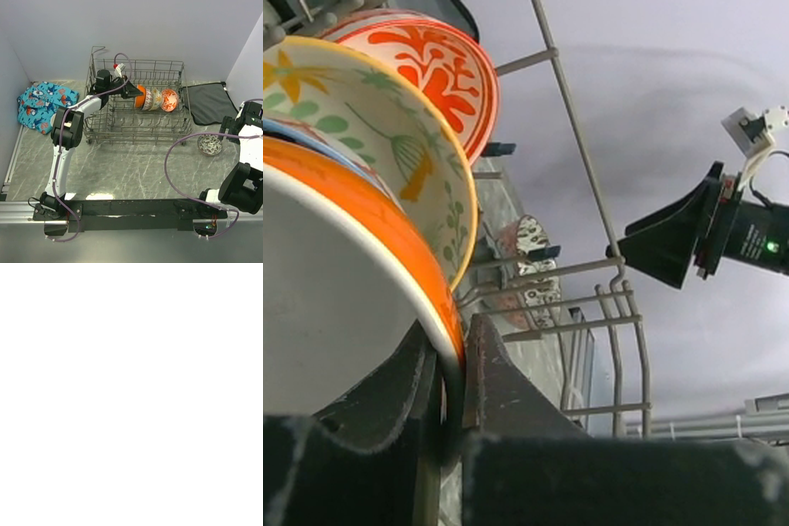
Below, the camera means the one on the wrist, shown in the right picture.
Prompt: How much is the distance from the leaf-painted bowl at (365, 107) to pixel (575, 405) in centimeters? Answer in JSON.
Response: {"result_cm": 61.8}

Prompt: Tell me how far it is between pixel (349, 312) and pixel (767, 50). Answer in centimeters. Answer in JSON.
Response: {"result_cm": 59.2}

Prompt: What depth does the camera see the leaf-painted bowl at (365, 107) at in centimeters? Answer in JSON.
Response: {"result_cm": 20.0}

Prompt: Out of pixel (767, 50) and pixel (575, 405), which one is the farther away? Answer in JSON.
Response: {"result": "pixel (575, 405)"}

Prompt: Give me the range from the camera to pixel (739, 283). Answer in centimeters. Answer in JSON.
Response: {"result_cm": 80.8}

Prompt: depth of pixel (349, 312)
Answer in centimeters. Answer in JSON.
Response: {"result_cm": 15.6}

